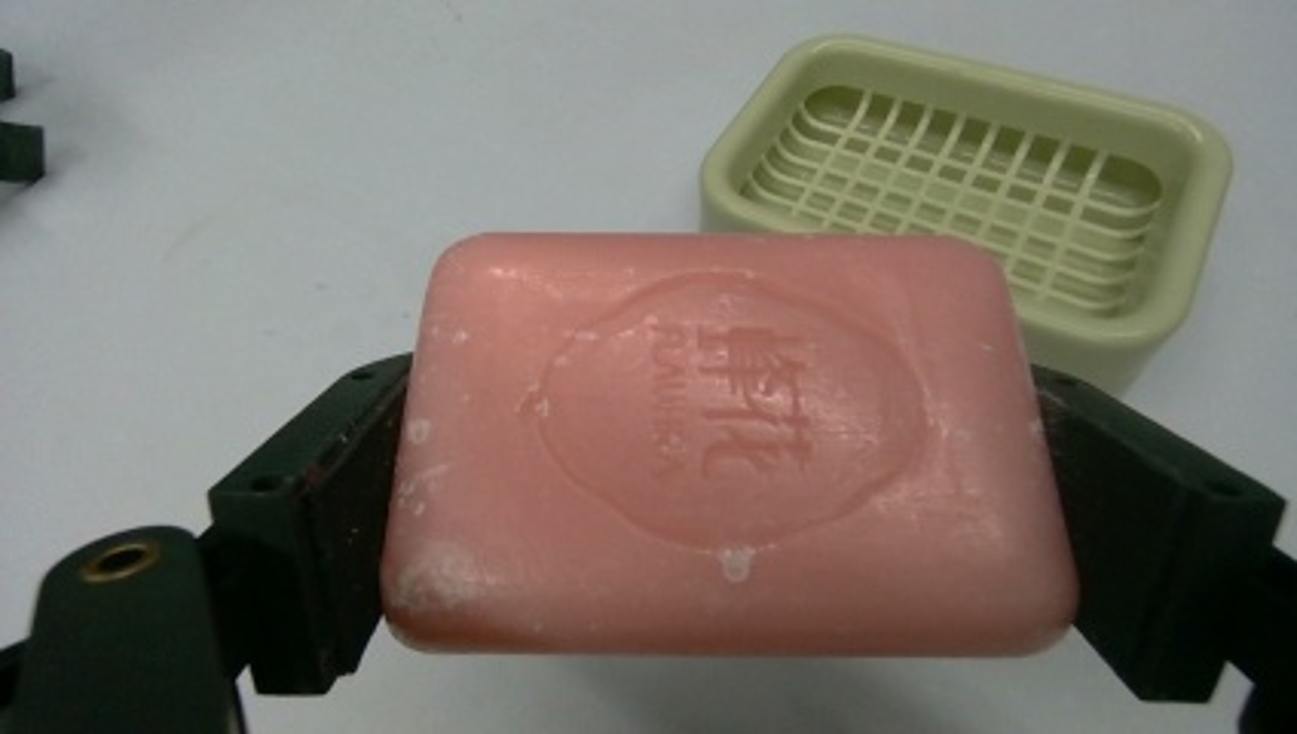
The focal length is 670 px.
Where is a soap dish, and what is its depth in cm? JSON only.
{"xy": [888, 139], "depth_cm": 20.7}
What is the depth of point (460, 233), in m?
0.231
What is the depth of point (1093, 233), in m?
0.177
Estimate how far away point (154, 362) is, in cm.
22.1
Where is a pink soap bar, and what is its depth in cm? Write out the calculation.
Pixel: (723, 466)
Endpoints: (402, 444), (1044, 444)
Apparent size = 1044 - 402 = 642 px
Physical size ≈ 7.1 cm
Distance from the camera = focal length · physical size / apparent size = 670 · 7.1 / 642 = 7.4 cm
